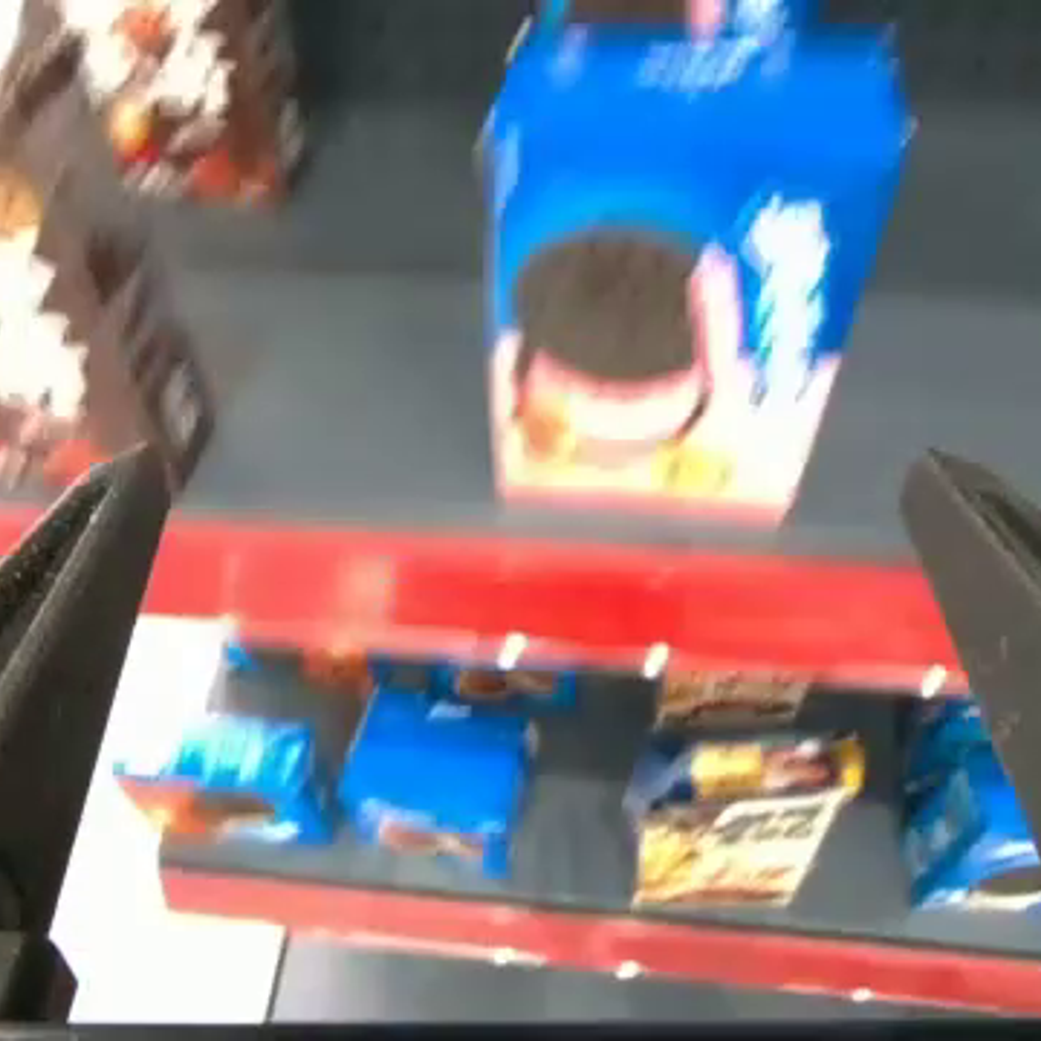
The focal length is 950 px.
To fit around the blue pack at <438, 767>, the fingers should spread 4.4 inches.
